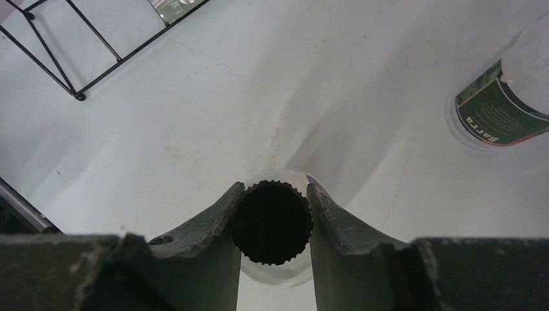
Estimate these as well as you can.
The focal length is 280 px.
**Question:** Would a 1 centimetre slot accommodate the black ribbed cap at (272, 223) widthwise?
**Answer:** No.

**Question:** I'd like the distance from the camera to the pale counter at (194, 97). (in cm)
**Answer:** Around 39.4 centimetres.

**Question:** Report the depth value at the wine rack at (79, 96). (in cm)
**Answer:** 40.4 centimetres or so.

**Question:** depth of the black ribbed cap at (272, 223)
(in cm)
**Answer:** The camera is 9.7 centimetres from the black ribbed cap at (272, 223).

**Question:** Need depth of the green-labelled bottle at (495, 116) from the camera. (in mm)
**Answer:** 274 millimetres from the camera.

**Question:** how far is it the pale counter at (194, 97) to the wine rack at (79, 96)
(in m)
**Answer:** Around 0.174 metres.

